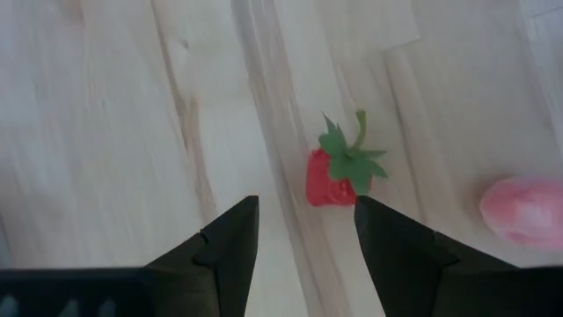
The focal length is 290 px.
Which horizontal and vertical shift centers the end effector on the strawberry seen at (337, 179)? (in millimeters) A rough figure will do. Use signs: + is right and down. [+15, +0]
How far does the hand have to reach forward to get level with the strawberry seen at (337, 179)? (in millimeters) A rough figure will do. 30
